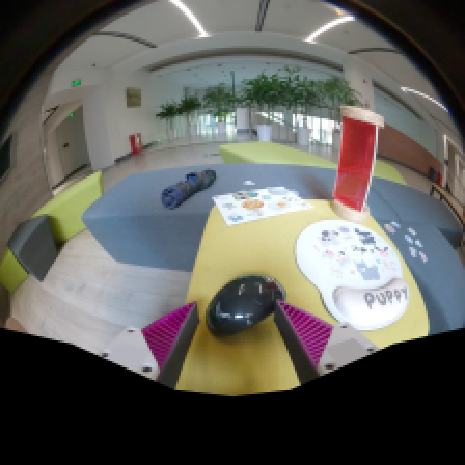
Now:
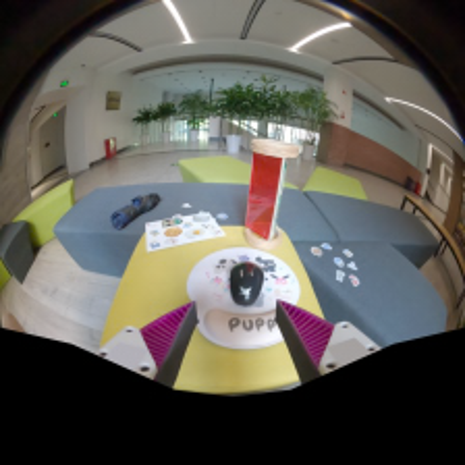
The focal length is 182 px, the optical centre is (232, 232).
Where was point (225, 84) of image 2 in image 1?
[248, 75]
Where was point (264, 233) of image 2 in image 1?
[358, 204]
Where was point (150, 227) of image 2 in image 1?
[220, 200]
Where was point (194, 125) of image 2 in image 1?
[220, 118]
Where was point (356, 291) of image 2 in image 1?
[426, 268]
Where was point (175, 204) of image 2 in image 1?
[236, 182]
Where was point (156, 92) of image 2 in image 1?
[176, 88]
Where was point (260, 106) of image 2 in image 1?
[287, 96]
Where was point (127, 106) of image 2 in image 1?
[148, 103]
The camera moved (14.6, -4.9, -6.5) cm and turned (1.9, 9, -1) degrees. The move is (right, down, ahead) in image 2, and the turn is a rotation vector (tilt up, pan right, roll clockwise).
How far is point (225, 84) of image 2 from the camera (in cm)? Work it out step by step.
In image 1: (248, 75)
Lens distortion: too large to triangulate
Depth by eye ≈ 456.8 cm
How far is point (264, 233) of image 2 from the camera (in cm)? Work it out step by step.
In image 1: (358, 204)
Lens distortion: too large to triangulate
Depth by eye ≈ 43.6 cm
